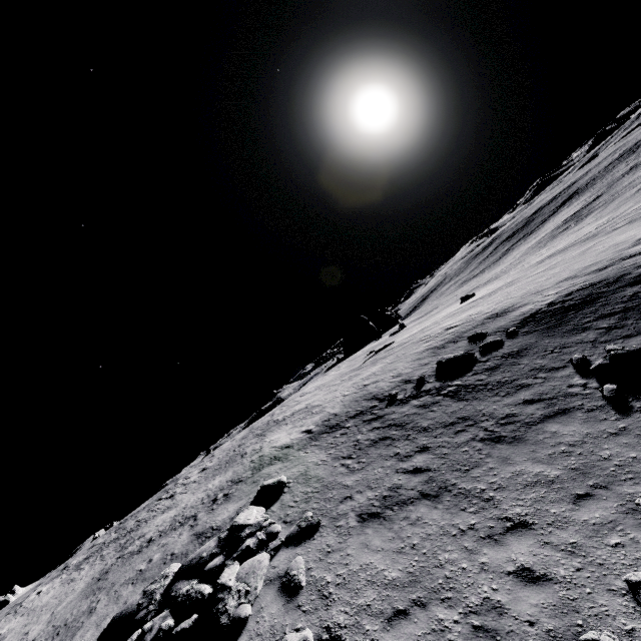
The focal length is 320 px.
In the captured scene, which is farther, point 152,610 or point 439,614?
point 152,610

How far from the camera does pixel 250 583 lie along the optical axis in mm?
8102

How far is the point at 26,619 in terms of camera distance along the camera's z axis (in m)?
15.0

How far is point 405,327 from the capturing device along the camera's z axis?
61.6 m

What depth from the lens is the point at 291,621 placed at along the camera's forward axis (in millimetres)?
6742

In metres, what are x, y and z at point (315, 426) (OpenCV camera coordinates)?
(-0.26, 6.10, 18.50)

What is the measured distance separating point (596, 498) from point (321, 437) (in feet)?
38.4

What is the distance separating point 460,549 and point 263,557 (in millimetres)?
5302

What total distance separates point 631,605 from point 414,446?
6614mm

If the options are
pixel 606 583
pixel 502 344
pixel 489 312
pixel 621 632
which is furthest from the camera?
pixel 489 312

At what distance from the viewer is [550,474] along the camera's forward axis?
7.20 metres

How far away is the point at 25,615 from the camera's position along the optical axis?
15641 millimetres

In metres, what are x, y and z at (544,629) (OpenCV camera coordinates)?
(3.27, 4.52, 4.69)

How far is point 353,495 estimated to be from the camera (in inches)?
395

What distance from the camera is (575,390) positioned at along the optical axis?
374 inches

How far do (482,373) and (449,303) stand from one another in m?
46.2

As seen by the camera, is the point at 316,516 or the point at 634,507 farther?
the point at 316,516

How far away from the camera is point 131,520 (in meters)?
24.5

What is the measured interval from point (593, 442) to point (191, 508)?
1798 cm

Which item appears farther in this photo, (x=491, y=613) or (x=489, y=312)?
(x=489, y=312)

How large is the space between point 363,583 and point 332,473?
5121 millimetres

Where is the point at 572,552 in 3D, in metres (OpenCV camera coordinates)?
(4.31, 3.96, 5.48)

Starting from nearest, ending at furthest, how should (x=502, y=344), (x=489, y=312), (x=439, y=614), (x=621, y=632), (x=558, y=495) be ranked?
(x=621, y=632), (x=439, y=614), (x=558, y=495), (x=502, y=344), (x=489, y=312)
